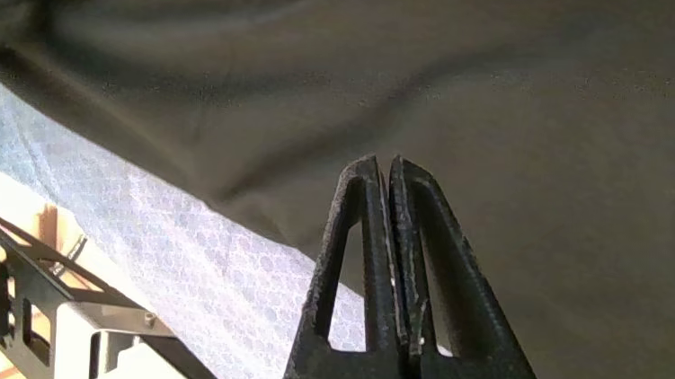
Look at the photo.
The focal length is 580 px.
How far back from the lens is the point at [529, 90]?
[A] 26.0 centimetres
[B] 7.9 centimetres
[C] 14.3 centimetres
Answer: [C] 14.3 centimetres
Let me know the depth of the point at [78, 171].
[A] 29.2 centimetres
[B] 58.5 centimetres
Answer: [A] 29.2 centimetres
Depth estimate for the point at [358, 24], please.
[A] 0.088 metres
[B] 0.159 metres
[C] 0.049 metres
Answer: [B] 0.159 metres
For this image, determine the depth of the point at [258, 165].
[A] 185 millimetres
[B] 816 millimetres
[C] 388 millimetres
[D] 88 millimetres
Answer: [A] 185 millimetres
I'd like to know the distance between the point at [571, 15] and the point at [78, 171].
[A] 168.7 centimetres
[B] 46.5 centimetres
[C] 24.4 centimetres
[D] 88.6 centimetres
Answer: [C] 24.4 centimetres
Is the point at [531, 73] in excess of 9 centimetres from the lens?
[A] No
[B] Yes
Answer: [B] Yes
